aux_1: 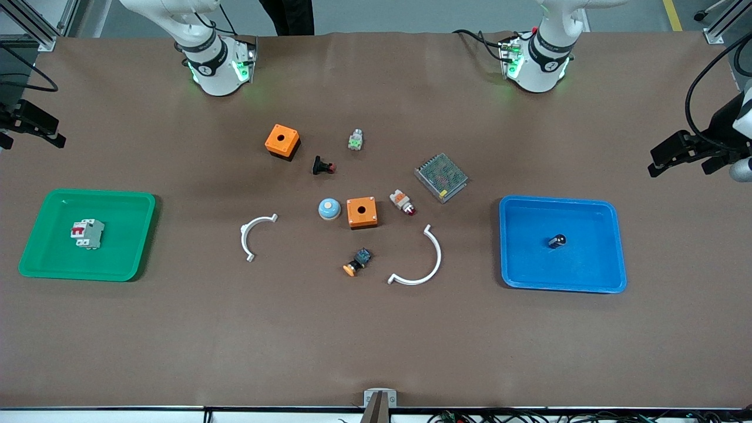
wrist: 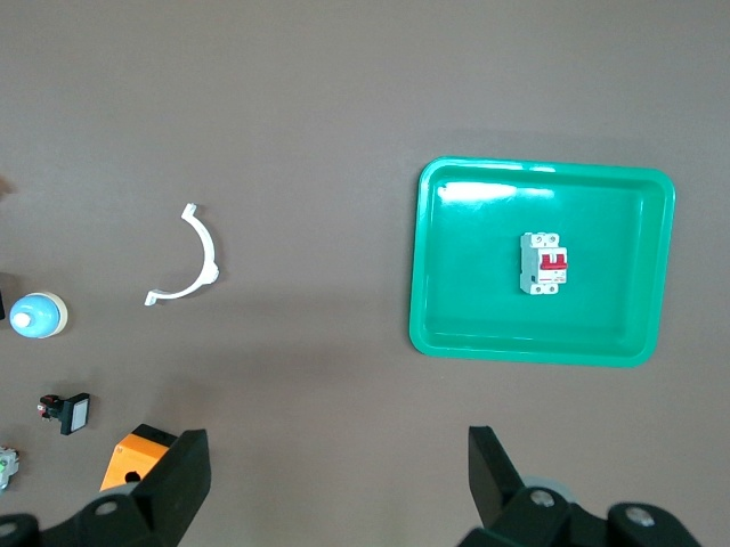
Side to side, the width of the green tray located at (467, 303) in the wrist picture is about 332 mm.
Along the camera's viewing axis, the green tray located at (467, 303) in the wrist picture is 611 mm out.
